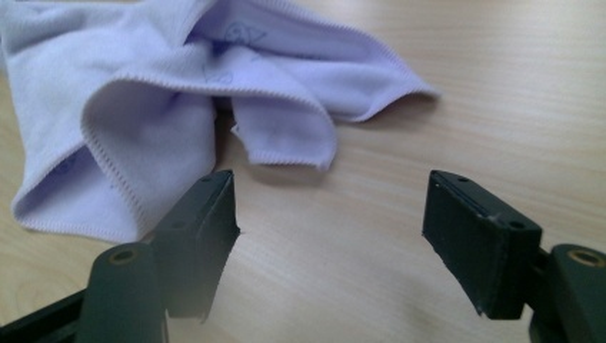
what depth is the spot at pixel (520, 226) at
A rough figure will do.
3 inches
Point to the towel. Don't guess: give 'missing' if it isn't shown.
(143, 107)
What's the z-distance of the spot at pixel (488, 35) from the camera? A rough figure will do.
9 inches
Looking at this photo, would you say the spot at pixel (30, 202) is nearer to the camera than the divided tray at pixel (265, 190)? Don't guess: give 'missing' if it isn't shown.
missing
